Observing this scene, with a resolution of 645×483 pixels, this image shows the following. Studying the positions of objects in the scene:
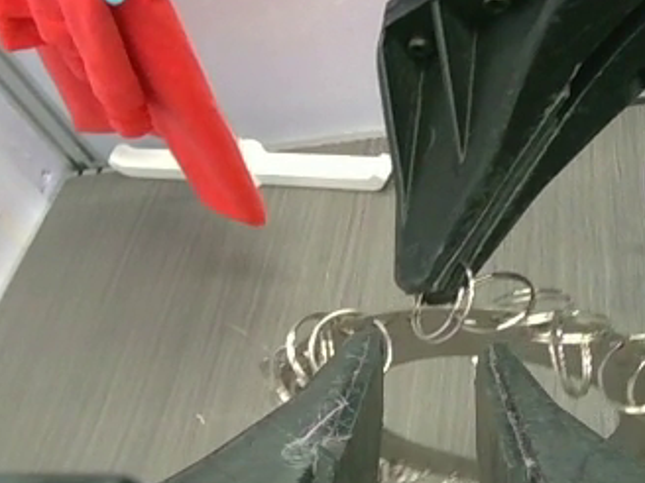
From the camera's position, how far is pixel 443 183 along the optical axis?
0.203m

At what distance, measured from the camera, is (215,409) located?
683mm

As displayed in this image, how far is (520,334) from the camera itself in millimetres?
196

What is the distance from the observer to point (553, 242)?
65.3cm

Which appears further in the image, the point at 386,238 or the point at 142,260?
the point at 142,260

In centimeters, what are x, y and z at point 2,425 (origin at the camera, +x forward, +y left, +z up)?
(77.2, 29.9, -17.5)

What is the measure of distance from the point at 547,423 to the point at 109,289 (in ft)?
2.570

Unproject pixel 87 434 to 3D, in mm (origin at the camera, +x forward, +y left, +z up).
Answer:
(722, 208, -174)

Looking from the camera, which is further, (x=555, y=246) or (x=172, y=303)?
(x=172, y=303)

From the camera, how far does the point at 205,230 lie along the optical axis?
0.840 m

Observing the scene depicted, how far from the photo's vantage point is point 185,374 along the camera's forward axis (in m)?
0.722

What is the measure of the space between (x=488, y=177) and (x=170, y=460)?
21.41 inches

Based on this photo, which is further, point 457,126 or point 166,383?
point 166,383

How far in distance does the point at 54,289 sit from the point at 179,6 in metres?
0.329

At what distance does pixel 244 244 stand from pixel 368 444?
2.244 feet

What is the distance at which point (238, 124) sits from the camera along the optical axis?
3.086ft

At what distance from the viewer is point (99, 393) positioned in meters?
0.749

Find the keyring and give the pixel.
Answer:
(594, 350)
